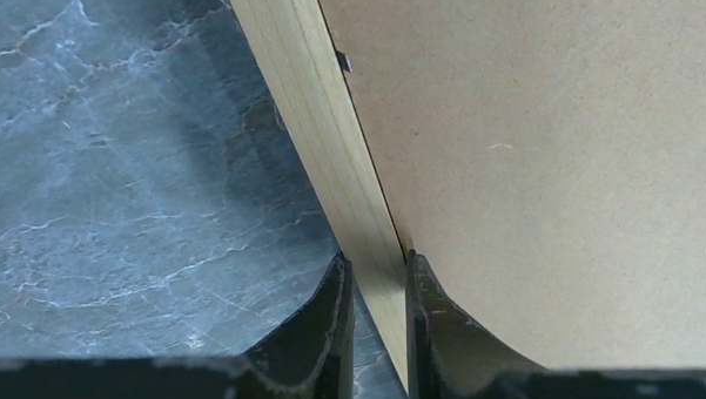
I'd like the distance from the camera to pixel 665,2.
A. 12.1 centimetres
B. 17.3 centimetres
A. 12.1 centimetres
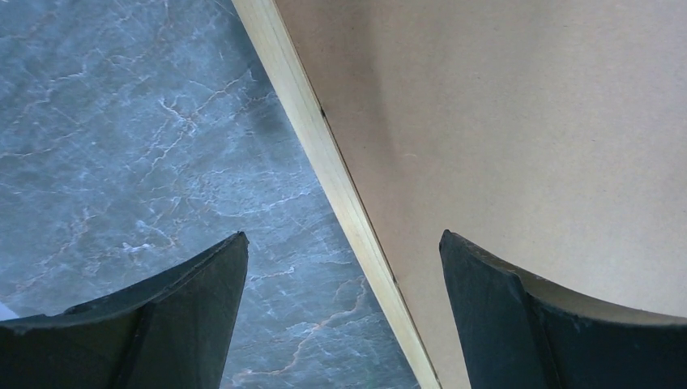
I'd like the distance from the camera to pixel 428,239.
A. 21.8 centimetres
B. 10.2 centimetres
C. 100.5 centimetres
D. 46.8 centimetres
A. 21.8 centimetres
